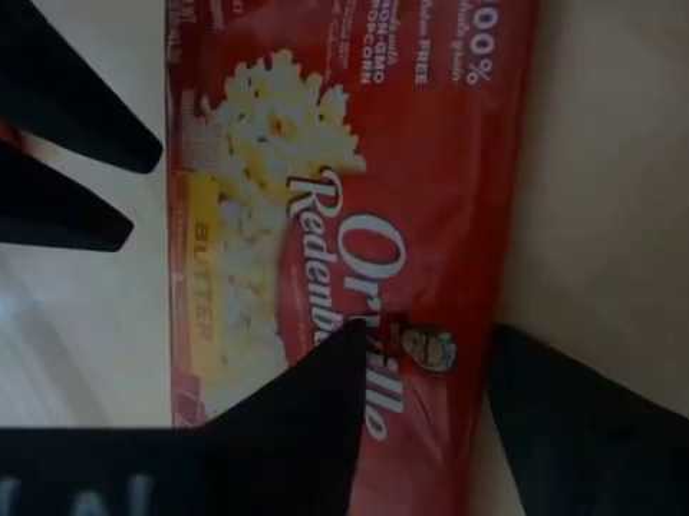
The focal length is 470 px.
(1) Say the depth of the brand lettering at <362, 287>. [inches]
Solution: 3.8 inches.
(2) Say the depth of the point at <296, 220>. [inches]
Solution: 4.1 inches.
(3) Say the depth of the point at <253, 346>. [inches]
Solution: 4.7 inches.
